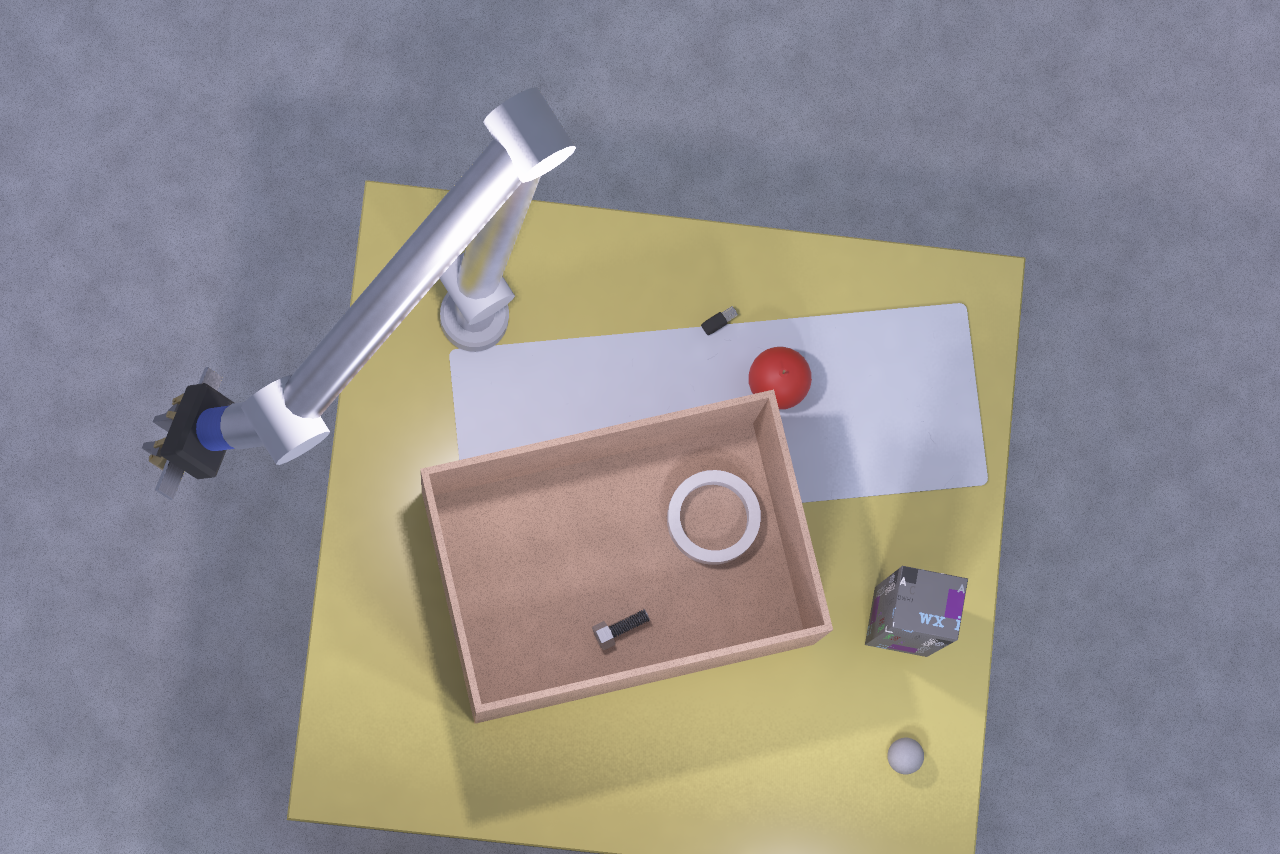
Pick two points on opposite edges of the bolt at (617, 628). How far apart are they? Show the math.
True span ≈ 6.2 cm
Endpoints: (596, 639), (646, 614)
Apparent span = √((646 − 596)² + (639 − 614)²) = 56 px
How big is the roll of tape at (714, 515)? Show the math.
True span ≈ 10.3 cm
Endpoints: (680, 550), (746, 484)
Apparent span = √((746 − 680)² + (550 − 484)²) = 93 px
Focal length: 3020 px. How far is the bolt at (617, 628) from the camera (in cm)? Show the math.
Distance from the camera = focal length × true span ÷ apparent span = 3020 × 6.2 ÷ 56 = 334.4 cm
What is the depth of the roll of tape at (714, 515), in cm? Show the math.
Distance from the camera = focal length × true span ÷ apparent span = 3020 × 10.3 ÷ 93 = 334.5 cm
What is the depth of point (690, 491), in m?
3.305
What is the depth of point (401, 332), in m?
3.335
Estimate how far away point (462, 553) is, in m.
3.294
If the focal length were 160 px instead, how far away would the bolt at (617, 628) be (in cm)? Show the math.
Distance from the camera = focal length × true span ÷ apparent span = 160 × 6.2 ÷ 56 = 17.7 cm
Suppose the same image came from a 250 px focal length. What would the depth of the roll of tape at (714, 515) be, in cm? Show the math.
Distance from the camera = focal length × true span ÷ apparent span = 250 × 10.3 ÷ 93 = 27.7 cm
